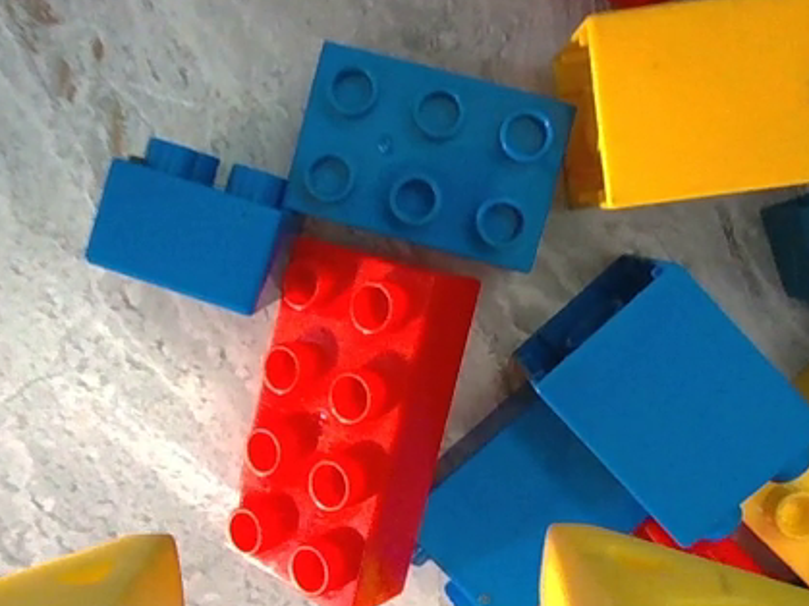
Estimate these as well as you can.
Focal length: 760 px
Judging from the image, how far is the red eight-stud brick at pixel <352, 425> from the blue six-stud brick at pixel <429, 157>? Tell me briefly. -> About 5.0 centimetres apart.
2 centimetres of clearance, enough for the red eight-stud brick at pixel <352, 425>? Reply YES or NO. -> NO
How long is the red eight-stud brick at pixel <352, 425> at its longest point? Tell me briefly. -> Roughly 6.1 centimetres.
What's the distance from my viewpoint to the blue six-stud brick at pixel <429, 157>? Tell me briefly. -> Looks like 13.7 centimetres.
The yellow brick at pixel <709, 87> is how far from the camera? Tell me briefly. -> That's 12.1 centimetres.
